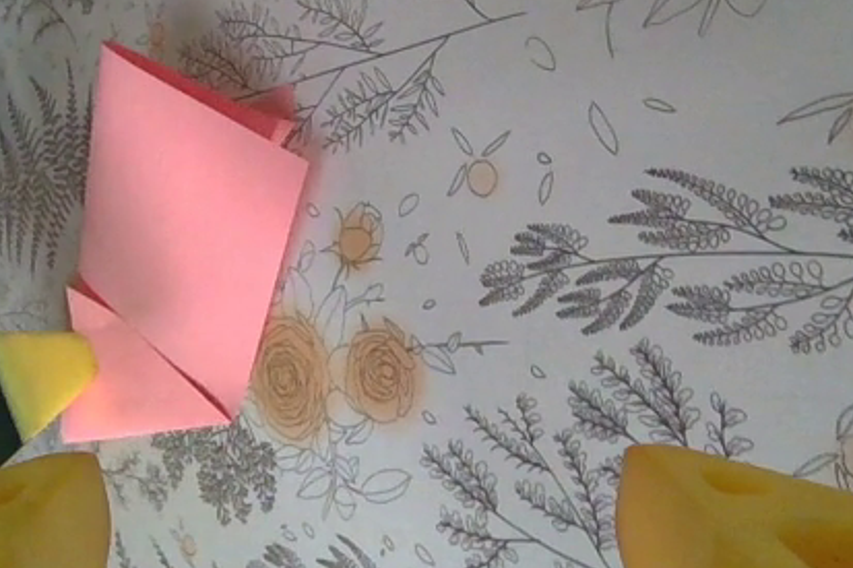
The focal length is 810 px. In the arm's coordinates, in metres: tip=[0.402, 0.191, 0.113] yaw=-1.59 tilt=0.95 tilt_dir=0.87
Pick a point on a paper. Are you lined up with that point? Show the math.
Paper: at (193, 234)
Going straight down, the gripper lands at: (721, 389)
Error right in the picture ~ -0.167 m
Error up in the picture ~ 0.038 m
Picture right, in the arm's axes = (cos(yaw), sin(yaw)) = (cos(-1.59), sin(-1.59)) = (-0.019, -1.000)
Picture up, in the arm's axes = (-sin(yaw), cos(yaw)) = (1.000, -0.019)
Move = error right * picture right + error up * picture up = -0.167 * (-0.019, -1.000) + 0.038 * (1.000, -0.019) = (0.041, 0.166) m
Target = tip + move = (0.402, 0.191) + (0.041, 0.166) = (0.443, 0.357) m
Length of the move = sqrt(0.041**2 + 0.166**2) = 0.171 m
Lined up (within 0.02 m)? 0.171 >= 0.02, so no
